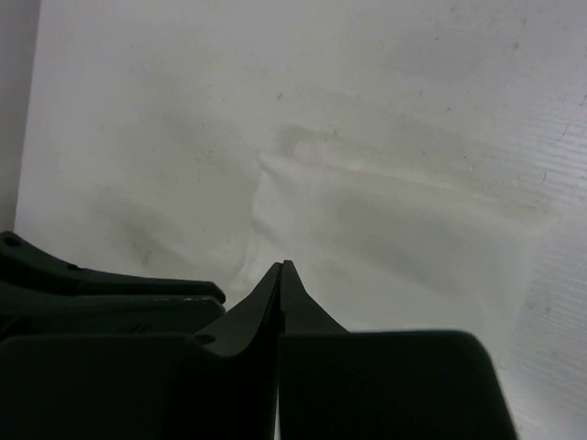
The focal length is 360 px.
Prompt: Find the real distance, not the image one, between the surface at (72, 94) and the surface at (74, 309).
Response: It's about 13.9 inches.

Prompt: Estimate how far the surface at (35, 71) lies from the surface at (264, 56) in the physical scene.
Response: I'd say 14.6 inches.

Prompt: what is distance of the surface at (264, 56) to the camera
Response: The camera is 10.6 inches from the surface at (264, 56).

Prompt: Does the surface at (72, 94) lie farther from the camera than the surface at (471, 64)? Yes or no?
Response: yes

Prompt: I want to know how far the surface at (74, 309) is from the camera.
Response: The depth is 6.2 inches.

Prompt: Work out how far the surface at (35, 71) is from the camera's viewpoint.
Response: The surface at (35, 71) sits about 18.0 inches away.

